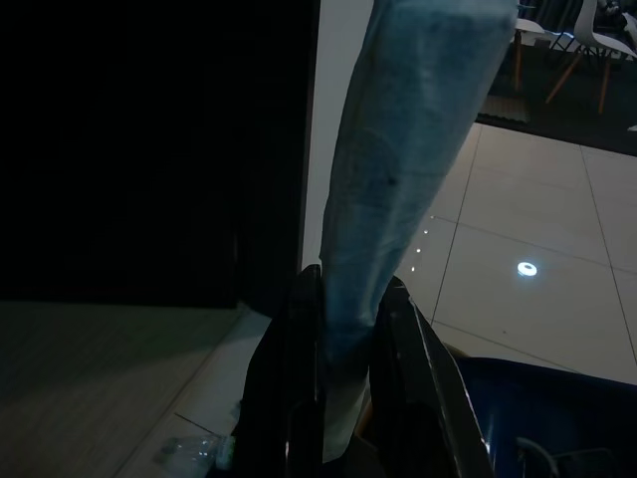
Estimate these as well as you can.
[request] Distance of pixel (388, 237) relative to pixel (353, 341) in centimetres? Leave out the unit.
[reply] 2.6
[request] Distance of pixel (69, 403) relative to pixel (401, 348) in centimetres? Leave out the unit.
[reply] 103.6
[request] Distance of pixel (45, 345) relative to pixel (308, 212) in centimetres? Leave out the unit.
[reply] 71.9
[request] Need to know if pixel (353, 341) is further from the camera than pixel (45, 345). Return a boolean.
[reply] False
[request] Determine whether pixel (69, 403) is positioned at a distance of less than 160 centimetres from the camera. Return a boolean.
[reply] True
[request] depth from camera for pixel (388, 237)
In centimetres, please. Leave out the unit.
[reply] 6.7
